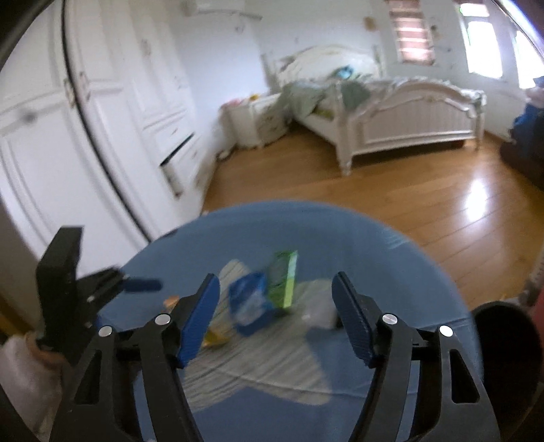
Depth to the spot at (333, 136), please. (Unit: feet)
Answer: 5.0 ft.
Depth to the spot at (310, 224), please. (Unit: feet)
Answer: 1.1 ft.
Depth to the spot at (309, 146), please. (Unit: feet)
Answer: 7.2 ft.
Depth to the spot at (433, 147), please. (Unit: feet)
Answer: 5.3 ft.
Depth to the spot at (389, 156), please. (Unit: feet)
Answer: 5.4 ft.
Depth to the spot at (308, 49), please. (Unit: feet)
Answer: 7.9 ft.
